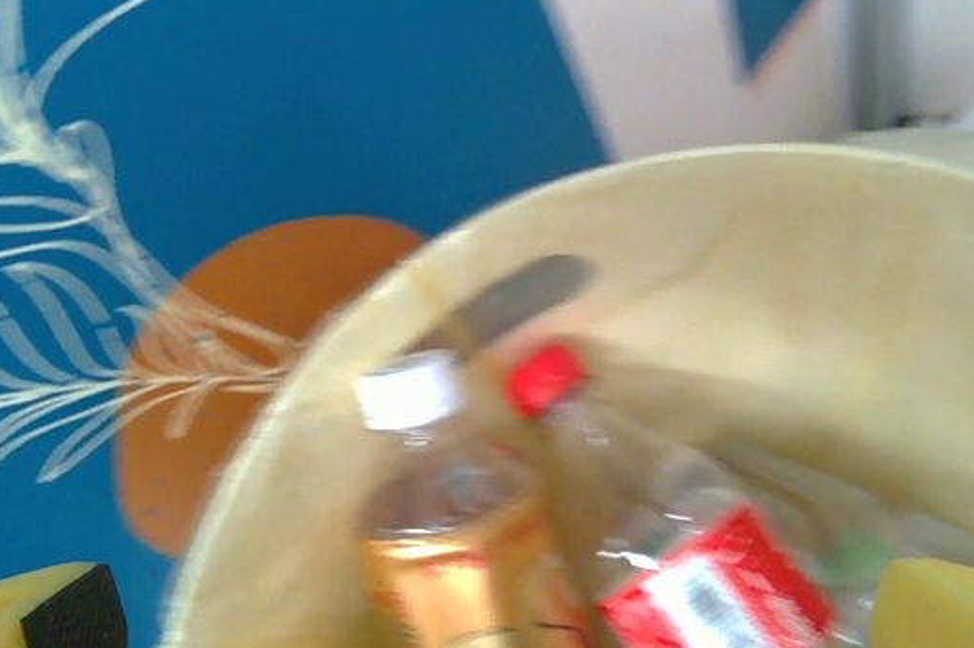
**Looking through the camera, which side of the orange-labelled bottle at (443, 599) does the red-labelled bottle at (712, 618) not sit on, left or right?**
left

**Suppose something hits the red-labelled bottle at (712, 618) on the side next to the orange-labelled bottle at (443, 599). Does the red-labelled bottle at (712, 618) move left or right in the image?**
right

